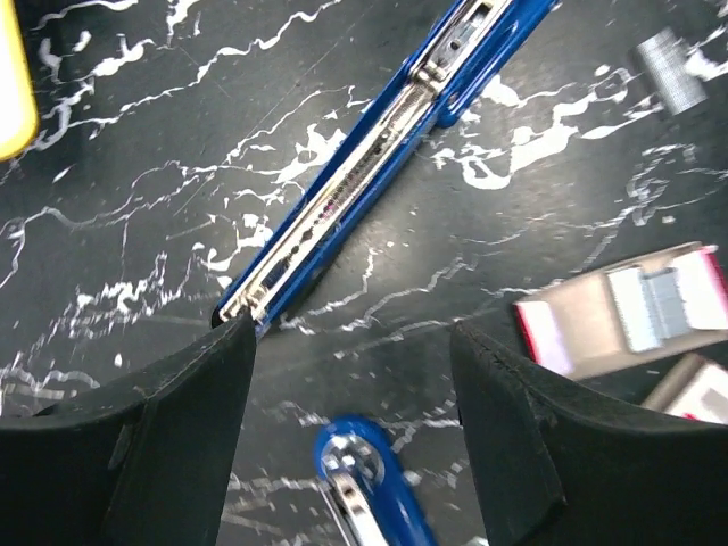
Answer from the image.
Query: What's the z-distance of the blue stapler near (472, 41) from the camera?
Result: 177 mm
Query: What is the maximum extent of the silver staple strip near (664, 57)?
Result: 34 mm
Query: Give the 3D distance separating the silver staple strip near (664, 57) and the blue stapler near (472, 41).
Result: 88 mm
